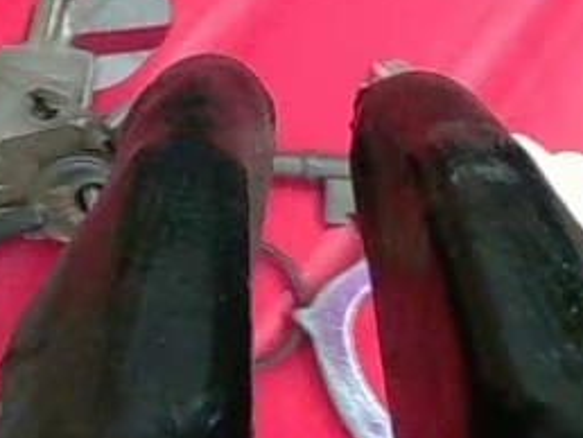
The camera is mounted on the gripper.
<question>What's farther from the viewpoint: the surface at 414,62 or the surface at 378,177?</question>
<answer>surface at 414,62</answer>
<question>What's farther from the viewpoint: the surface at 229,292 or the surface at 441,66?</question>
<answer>surface at 441,66</answer>
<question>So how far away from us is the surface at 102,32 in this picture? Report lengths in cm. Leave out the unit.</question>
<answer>17.6</answer>
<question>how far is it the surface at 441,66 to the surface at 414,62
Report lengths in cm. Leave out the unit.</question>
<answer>0.5</answer>
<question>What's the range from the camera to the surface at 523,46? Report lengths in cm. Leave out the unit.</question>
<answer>17.4</answer>
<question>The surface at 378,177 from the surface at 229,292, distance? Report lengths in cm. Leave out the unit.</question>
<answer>2.6</answer>
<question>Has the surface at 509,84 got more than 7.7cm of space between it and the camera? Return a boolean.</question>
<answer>true</answer>
